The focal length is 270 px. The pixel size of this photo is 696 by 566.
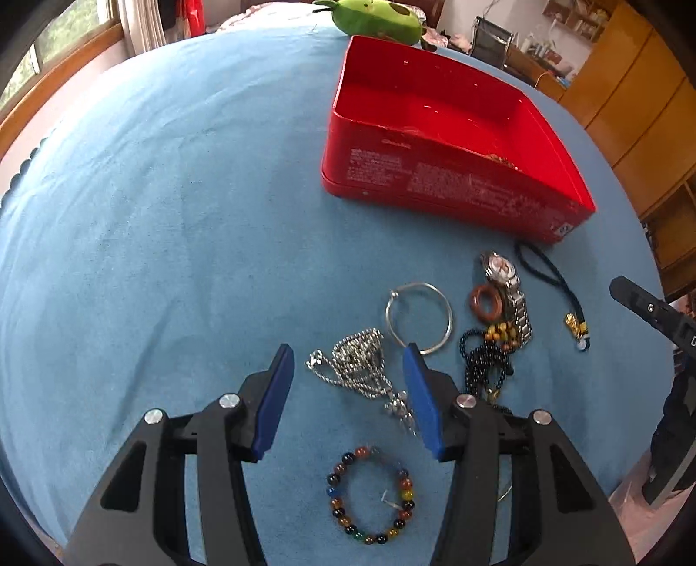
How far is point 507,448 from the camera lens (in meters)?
0.061

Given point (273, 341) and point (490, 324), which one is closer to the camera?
point (273, 341)

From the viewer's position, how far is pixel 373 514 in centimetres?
12.0

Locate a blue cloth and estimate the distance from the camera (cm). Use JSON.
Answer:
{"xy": [174, 218], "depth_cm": 16.7}

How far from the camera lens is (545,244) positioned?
219mm

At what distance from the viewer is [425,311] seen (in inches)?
6.76

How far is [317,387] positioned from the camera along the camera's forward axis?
145 millimetres

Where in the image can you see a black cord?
(548, 270)

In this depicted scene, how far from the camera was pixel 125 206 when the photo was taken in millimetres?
164

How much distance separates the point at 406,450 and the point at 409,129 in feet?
0.951

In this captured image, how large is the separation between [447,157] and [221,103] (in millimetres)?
256

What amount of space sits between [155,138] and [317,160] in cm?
18.8

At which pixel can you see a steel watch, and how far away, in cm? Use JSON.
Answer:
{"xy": [509, 283], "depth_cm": 17.3}

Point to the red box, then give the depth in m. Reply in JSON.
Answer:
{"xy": [435, 192], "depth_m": 0.180}

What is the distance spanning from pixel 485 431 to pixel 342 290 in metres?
0.122

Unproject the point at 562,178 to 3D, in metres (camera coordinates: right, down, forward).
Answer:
(0.234, -0.119, 0.206)

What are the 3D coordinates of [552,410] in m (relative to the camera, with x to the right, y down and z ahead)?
(0.171, 0.104, 0.159)

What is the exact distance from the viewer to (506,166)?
0.145 metres

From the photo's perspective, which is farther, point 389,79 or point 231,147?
point 389,79

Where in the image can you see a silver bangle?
(418, 284)

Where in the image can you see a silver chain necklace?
[361,366]

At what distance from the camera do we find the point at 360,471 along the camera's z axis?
13.0 cm

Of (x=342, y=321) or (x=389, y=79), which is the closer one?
(x=342, y=321)
